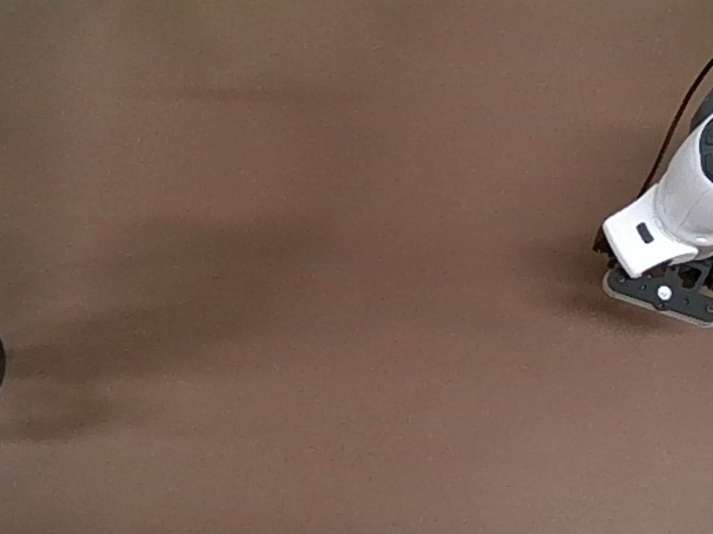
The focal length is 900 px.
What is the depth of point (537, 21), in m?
1.215
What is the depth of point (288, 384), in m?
1.060
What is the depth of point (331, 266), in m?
1.111
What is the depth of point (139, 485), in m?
1.027
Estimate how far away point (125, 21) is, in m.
1.221
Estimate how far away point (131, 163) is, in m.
1.155
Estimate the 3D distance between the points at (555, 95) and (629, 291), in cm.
38.4
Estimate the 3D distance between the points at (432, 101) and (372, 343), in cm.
33.5
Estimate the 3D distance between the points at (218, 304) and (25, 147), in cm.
34.5
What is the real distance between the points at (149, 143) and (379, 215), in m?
0.318
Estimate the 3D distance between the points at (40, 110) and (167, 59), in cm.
17.6
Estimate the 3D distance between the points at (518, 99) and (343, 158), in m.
0.243
